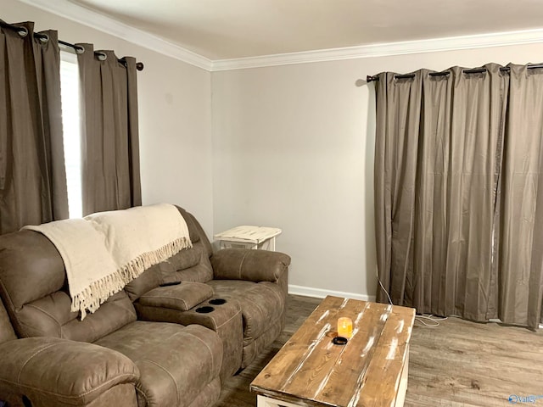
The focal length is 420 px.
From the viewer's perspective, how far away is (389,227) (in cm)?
385

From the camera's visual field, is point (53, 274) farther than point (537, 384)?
No

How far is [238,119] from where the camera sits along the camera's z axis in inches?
178

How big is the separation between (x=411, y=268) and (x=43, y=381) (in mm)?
3088

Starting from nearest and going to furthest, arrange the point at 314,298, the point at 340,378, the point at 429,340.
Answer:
the point at 340,378, the point at 429,340, the point at 314,298

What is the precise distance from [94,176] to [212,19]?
1424 millimetres

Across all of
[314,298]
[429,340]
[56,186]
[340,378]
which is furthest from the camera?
[314,298]

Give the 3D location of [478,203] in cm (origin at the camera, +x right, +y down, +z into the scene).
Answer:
(175, 0, 356)

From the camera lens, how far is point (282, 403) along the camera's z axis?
1.84 m

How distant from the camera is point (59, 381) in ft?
5.41

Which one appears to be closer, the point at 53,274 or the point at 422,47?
the point at 53,274

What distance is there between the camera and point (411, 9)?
2.88 meters

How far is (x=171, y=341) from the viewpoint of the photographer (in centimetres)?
220

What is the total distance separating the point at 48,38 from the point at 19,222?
3.67 ft

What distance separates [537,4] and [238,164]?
9.56ft

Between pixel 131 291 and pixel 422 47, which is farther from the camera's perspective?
pixel 422 47

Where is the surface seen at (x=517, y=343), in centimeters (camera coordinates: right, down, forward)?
(191, 109, 328)

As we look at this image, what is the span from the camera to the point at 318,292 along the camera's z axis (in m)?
4.35

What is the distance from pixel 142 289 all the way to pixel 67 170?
101 centimetres

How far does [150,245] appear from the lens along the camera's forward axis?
295 centimetres

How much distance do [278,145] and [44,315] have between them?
2.80 meters

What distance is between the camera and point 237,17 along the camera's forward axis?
9.98 feet

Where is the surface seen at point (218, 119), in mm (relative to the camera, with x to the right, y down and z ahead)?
(-579, -913, 4609)
